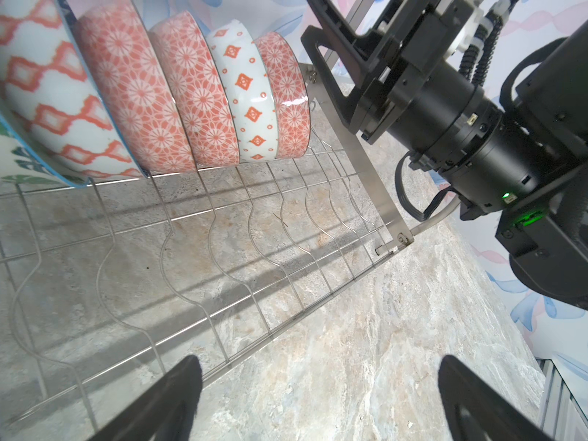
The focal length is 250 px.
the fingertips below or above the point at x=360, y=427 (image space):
above
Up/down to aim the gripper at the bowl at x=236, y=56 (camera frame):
up
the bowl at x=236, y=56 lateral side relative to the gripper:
left
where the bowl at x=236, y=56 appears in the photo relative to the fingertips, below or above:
above
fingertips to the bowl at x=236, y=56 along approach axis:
6.6 in
